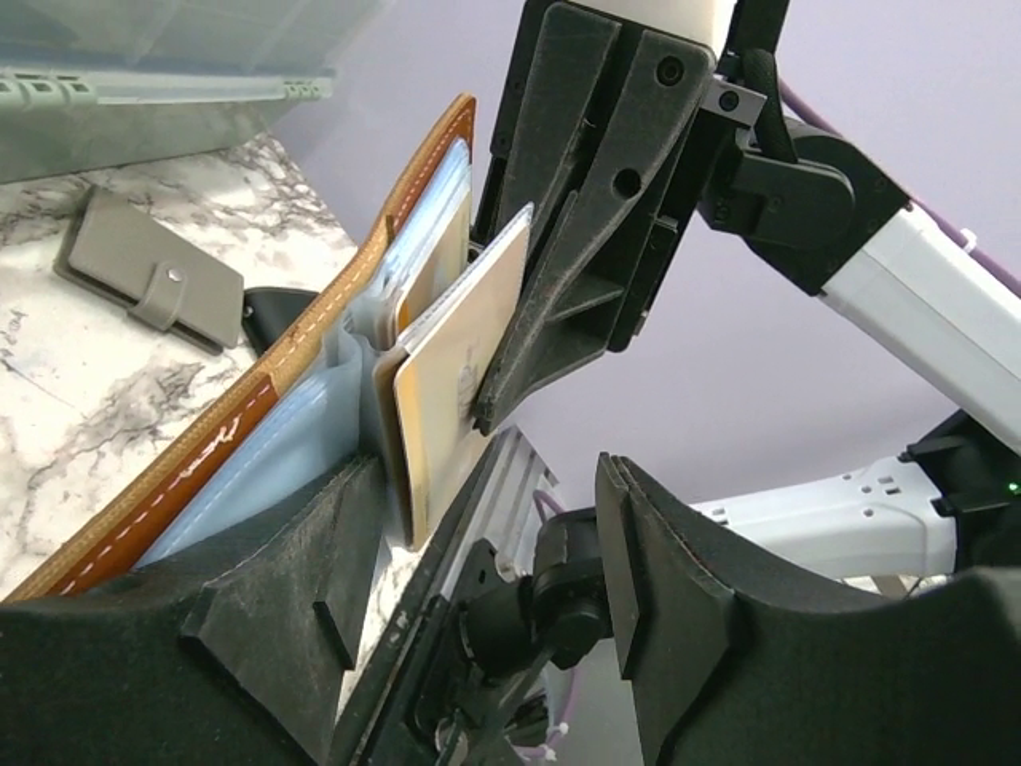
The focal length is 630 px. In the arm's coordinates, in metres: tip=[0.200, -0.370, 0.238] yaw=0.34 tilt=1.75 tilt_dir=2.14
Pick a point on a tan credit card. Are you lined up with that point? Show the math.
Tan credit card: at (455, 359)
Where the gripper would land, going straight down: (423, 508)
Gap right in the picture: about -0.025 m (as if seen from straight overhead; perspective puts the point's pixel right of the landing spot)
Gap up in the picture: about 0.007 m
Picture right, in the arm's axes = (cos(yaw), sin(yaw)) = (cos(0.34), sin(0.34)) = (0.943, 0.333)
Picture up, in the arm's axes = (-sin(yaw), cos(yaw)) = (-0.333, 0.943)
Move = gap right * picture right + gap up * picture up = -0.025 * (0.943, 0.333) + 0.007 * (-0.333, 0.943) = (-0.026, -0.002) m
New position = tip + move = (0.200, -0.370) + (-0.026, -0.002) = (0.174, -0.372) m
Length of the move = sqrt((-0.026)^2 + (-0.002)^2) = 0.026 m
Lined up (within 0.02 m)? 0.026 >= 0.02, so no
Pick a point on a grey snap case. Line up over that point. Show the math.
Grey snap case: at (152, 288)
Where the gripper would land, going straight down: (423, 508)
Gap right in the picture: about -0.085 m
Gap up in the picture: about 0.225 m
Picture right, in the arm's axes = (cos(yaw), sin(yaw)) = (cos(0.34), sin(0.34)) = (0.943, 0.333)
Picture up, in the arm's axes = (-sin(yaw), cos(yaw)) = (-0.333, 0.943)
Move = gap right * picture right + gap up * picture up = -0.085 * (0.943, 0.333) + 0.225 * (-0.333, 0.943) = (-0.155, 0.184) m
New position = tip + move = (0.200, -0.370) + (-0.155, 0.184) = (0.045, -0.186) m
Length of the move = sqrt((-0.155)^2 + 0.184^2) = 0.241 m
Lined up to begin with (within 0.02 m)? 0.241 >= 0.02, so no
